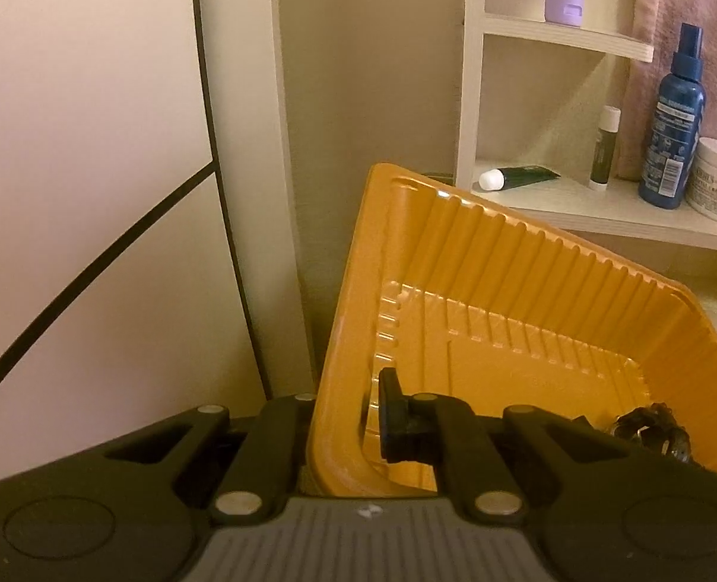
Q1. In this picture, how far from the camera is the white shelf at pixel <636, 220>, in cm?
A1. 29.9 cm.

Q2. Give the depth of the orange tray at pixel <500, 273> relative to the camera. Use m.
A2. 0.285 m.

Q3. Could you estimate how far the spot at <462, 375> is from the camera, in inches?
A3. 9.7 in.

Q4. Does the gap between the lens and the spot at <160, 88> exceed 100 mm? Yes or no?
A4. Yes.

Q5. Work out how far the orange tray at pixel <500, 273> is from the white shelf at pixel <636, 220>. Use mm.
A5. 135 mm.

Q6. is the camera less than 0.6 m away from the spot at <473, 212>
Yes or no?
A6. Yes.

